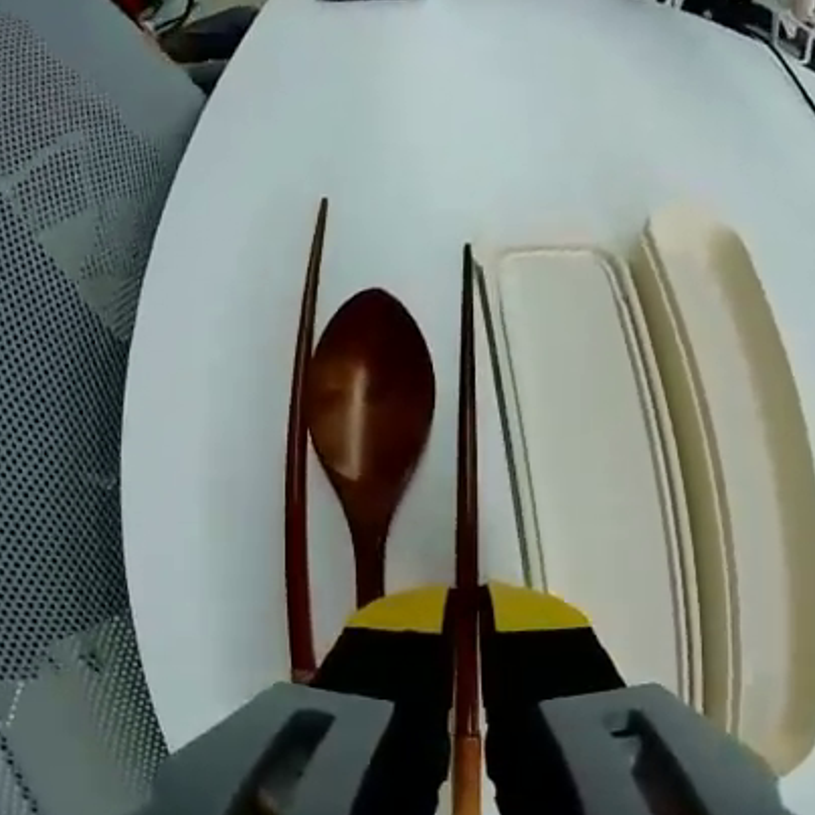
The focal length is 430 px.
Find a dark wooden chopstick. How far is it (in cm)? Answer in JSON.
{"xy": [298, 429], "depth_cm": 13.3}
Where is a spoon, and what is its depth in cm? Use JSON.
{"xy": [369, 387], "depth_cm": 12.4}
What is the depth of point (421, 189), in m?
0.168
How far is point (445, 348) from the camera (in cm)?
14.7
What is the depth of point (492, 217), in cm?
16.5
